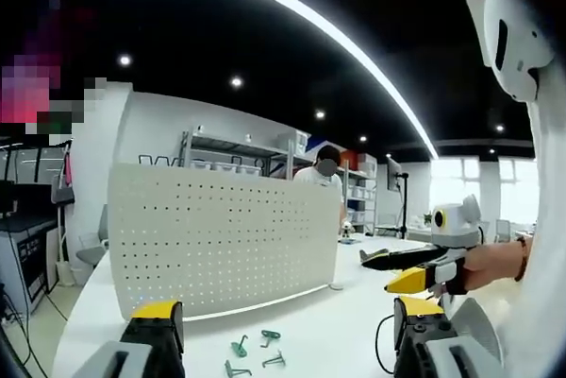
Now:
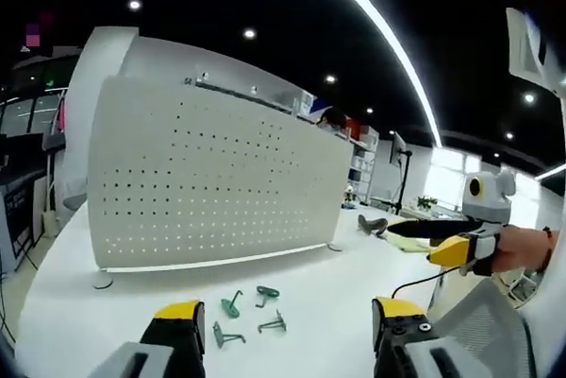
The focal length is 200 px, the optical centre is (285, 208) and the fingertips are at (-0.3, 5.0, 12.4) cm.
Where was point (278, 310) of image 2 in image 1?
[279, 349]
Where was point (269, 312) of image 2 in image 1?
[272, 351]
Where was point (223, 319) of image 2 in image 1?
[233, 358]
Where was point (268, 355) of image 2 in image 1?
out of view
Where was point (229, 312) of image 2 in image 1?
[238, 352]
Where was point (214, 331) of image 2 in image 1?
[226, 367]
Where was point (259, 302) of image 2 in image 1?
[264, 343]
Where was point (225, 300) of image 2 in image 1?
[235, 343]
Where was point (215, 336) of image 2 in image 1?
[227, 371]
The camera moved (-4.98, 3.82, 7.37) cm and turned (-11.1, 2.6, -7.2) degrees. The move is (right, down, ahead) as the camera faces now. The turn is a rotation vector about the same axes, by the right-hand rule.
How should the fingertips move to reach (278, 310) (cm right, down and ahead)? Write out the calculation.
In image 1: (279, 349)
Lens distortion: too large to triangulate
Depth by eye ≈ 30.9 cm
Right of the camera ≈ -1.1 cm
Down from the camera ≈ 17.3 cm
Offset = (right, down, depth) - fingertips = (-1.1, 17.3, 30.9) - (-0.3, 5.0, 12.4) = (-0.8, 12.3, 18.5) cm
Between the fingers? no
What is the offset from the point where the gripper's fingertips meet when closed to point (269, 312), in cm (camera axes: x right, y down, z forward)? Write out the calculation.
In image 1: (272, 351)
Lens distortion: too large to triangulate
Depth by eye ≈ 32.2 cm
Right of the camera ≈ -2.8 cm
Down from the camera ≈ 18.5 cm
Offset = (right, down, depth) - fingertips = (-2.8, 18.5, 32.2) - (-0.3, 5.0, 12.4) = (-2.5, 13.5, 19.8) cm
Between the fingers? no
